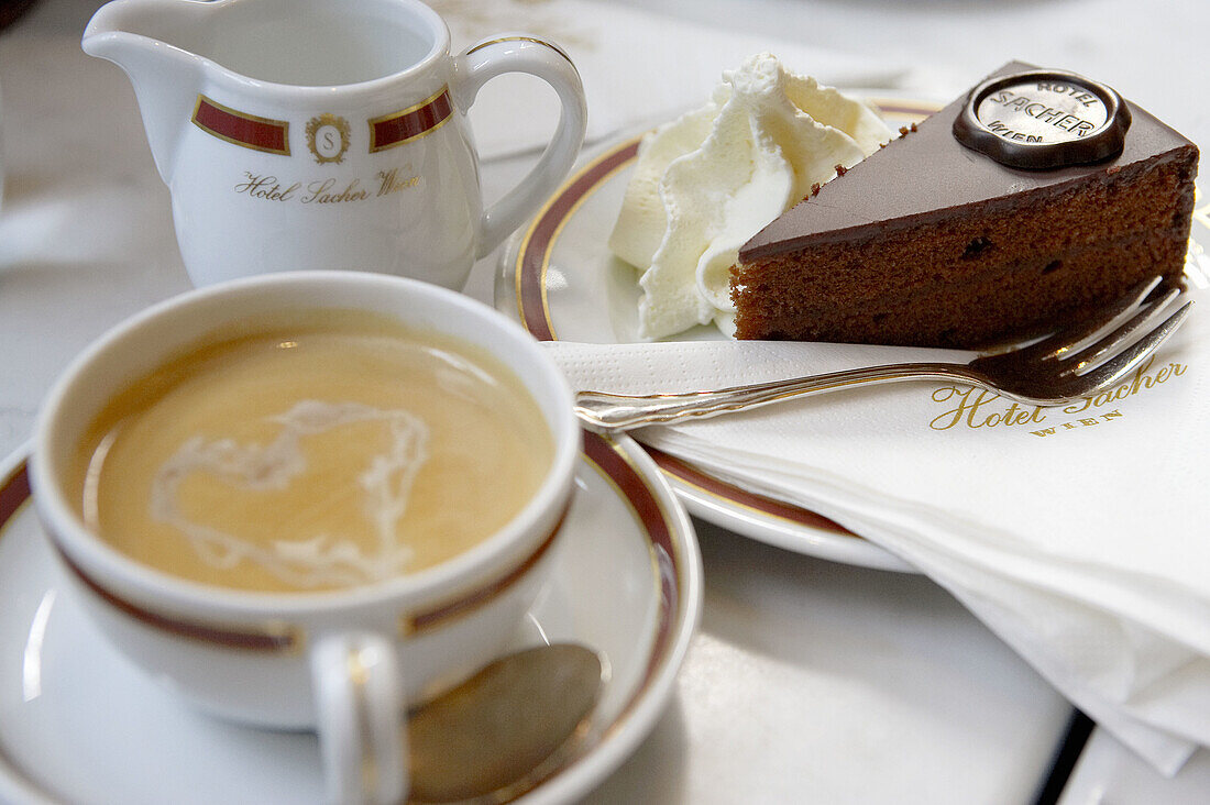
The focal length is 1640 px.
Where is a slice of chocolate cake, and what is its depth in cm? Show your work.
Position in the image: (978, 221)
Opposite edges: (735, 301), (1196, 153)
Apparent size = √((1196 - 735)² + (301 - 153)²) = 484 px
Physical size ≈ 12.3 cm
Depth = focal length · physical size / apparent size = 1640 · 12.3 / 484 = 41.7 cm
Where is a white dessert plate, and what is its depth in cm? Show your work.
Position in the image: (607, 311)
Opposite edges: (553, 195), (887, 569)
Apparent size = √((887 - 553)² + (569 - 195)²) = 501 px
Physical size ≈ 12.0 cm
Depth = focal length · physical size / apparent size = 1640 · 12.0 / 501 = 39.3 cm
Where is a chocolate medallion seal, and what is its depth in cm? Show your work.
Position in the image: (1043, 120)
Opposite edges: (956, 119), (1129, 121)
Apparent size = √((1129 - 956)² + (121 - 119)²) = 173 px
Physical size ≈ 4.4 cm
Depth = focal length · physical size / apparent size = 1640 · 4.4 / 173 = 41.7 cm
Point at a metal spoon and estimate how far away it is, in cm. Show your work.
Position in the image: (503, 725)
Opposite edges: (410, 793), (600, 662)
Apparent size = √((600 - 410)² + (793 - 662)²) = 231 px
Physical size ≈ 4.0 cm
Depth = focal length · physical size / apparent size = 1640 · 4.0 / 231 = 28.4 cm
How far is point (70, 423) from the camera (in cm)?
28.2
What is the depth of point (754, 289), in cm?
39.7
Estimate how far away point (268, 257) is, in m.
0.358
